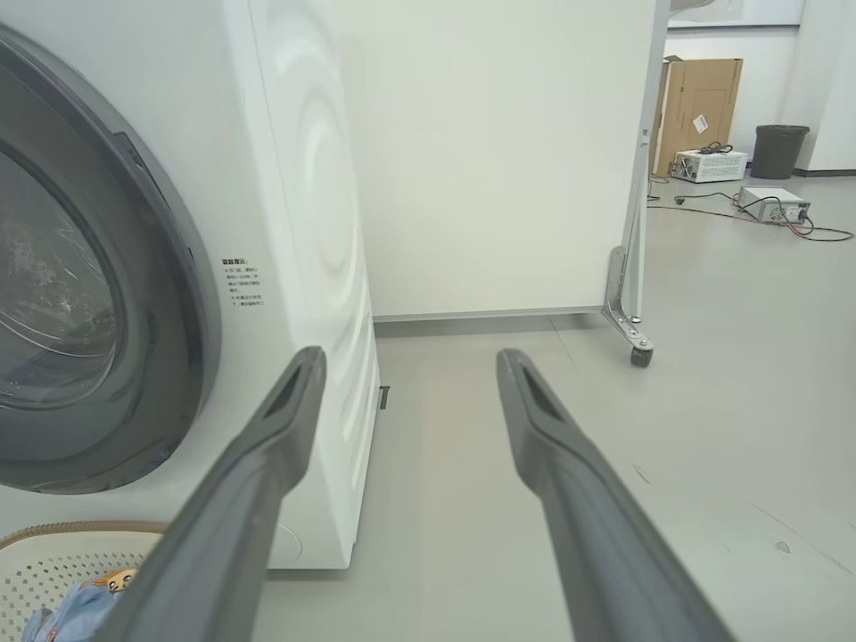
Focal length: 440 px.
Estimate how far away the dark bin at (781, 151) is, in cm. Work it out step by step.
Real span ≈ 22.8 cm
Edge pixels: (754, 148), (797, 154)
Apparent span = √((797 - 754)² + (154 - 148)²) = 43 px
Depth = focal length · real span / apparent span = 440 · 22.8 / 43 = 233.3 cm
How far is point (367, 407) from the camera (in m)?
0.772
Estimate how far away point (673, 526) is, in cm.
60.7
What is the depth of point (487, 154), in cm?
90.5
